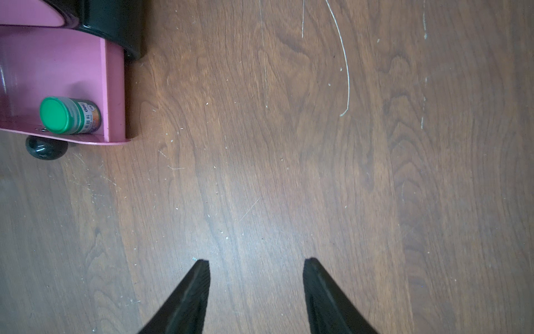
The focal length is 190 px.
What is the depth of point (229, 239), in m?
0.20
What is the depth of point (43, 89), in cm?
21.9
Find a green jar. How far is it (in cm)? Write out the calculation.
Location: (69, 116)
Endpoints: (69, 133), (71, 98)
Apparent size = sqrt((71 - 69)^2 + (133 - 98)^2) = 35 px
Physical size ≈ 3.2 cm
Depth = focal length * physical size / apparent size = 190 * 3.2 / 35 = 17.4 cm
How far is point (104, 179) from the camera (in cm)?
22.1
